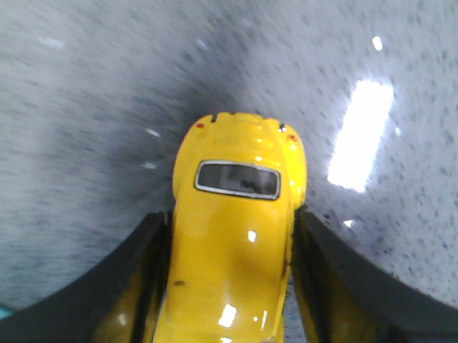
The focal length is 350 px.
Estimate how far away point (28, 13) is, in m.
0.169
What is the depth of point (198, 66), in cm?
16.1
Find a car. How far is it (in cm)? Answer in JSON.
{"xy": [222, 271], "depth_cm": 10.2}
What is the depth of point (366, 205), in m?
0.155
